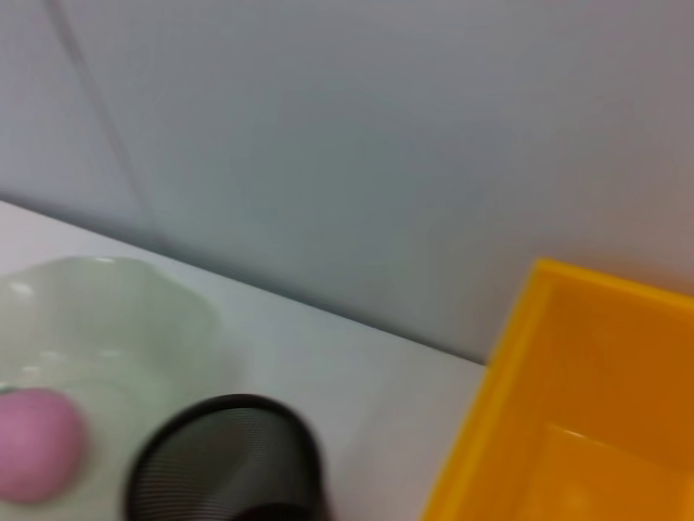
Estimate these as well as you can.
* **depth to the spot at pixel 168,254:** 21.4 in
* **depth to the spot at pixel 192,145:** 17.4 in
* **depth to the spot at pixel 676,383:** 12.9 in
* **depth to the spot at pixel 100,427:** 16.2 in
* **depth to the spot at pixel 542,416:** 14.5 in
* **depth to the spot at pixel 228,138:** 16.6 in
